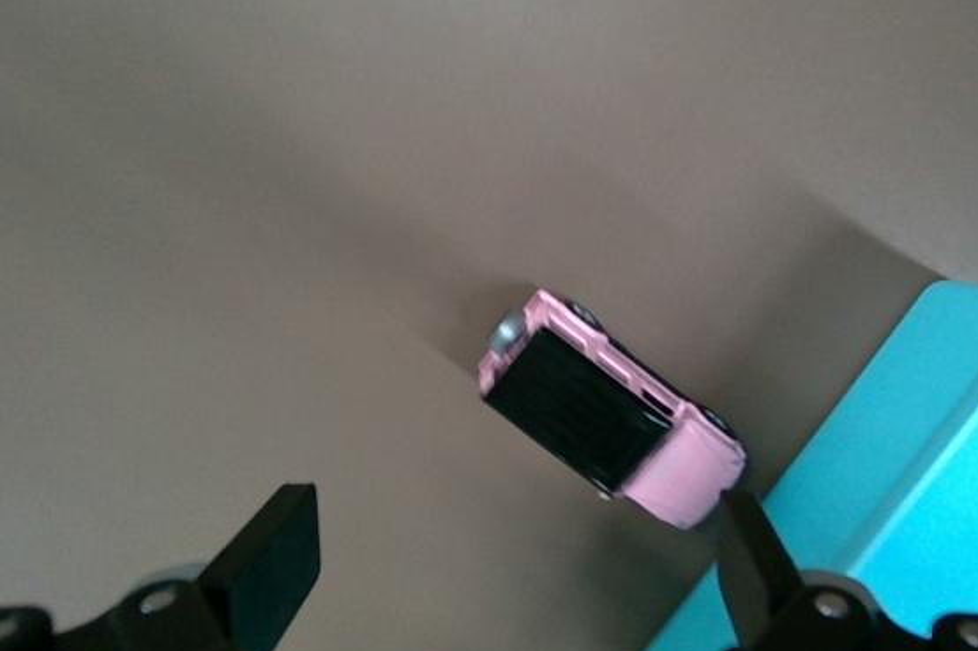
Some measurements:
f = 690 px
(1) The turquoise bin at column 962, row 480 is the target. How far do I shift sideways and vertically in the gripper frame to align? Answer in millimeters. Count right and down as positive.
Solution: [+204, +69]
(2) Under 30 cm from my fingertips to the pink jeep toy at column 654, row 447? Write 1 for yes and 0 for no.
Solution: 1
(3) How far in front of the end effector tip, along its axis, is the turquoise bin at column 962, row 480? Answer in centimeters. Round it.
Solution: 16
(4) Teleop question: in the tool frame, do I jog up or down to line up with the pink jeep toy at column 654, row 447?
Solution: down
